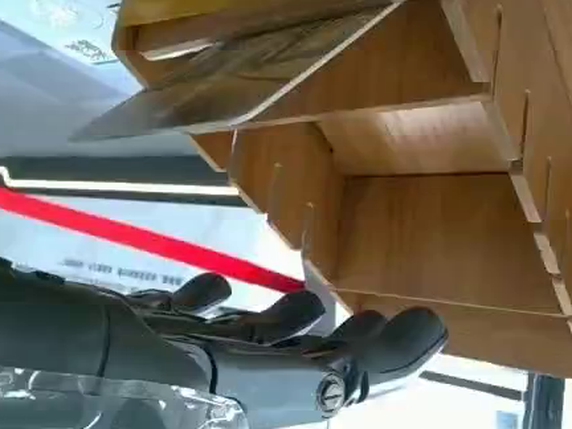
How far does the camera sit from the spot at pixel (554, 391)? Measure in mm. 2996mm.
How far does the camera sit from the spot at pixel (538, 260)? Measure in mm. 203mm.
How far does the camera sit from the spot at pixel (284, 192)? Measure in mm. 228mm.
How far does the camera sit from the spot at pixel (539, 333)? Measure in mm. 221mm.
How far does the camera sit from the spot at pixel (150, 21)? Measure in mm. 164mm.
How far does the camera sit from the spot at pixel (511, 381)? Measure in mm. 3168mm.
